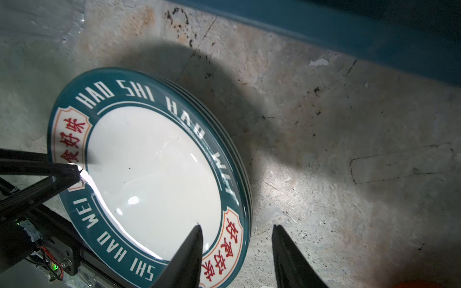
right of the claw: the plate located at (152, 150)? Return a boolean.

False

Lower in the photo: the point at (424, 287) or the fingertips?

The point at (424, 287).

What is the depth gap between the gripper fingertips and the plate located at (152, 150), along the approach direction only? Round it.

6 cm.

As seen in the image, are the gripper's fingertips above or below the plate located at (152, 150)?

Below.

